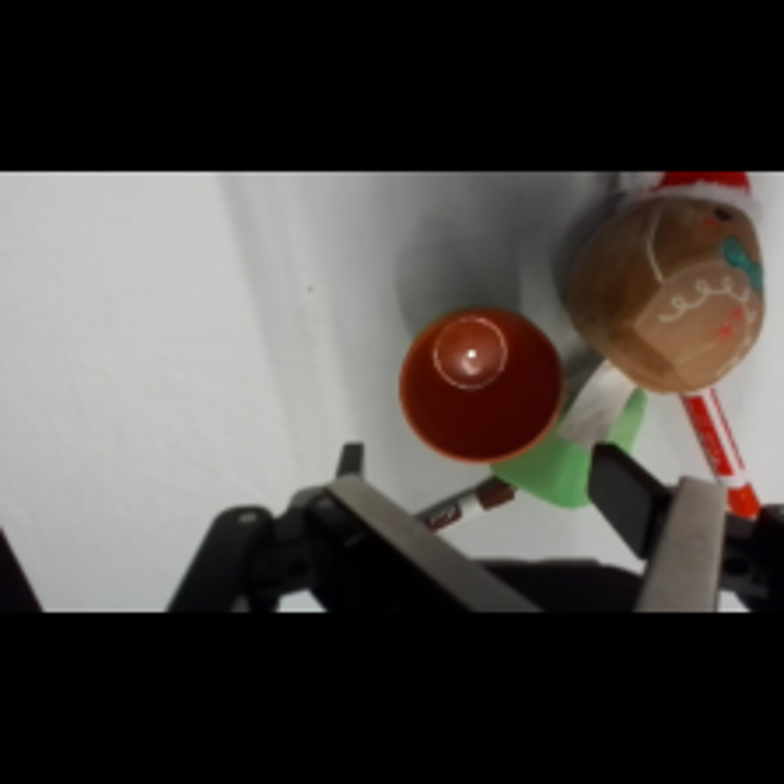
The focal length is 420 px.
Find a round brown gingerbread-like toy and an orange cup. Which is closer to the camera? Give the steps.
Round brown gingerbread-like toy: at (670, 288), depth ≈ 19.7 cm
Orange cup: at (484, 386), depth ≈ 28.8 cm
Comparison: 19.7 < 28.8
Closer: round brown gingerbread-like toy
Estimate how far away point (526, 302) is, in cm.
28.2
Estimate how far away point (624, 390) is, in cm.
25.4
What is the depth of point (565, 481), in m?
0.269
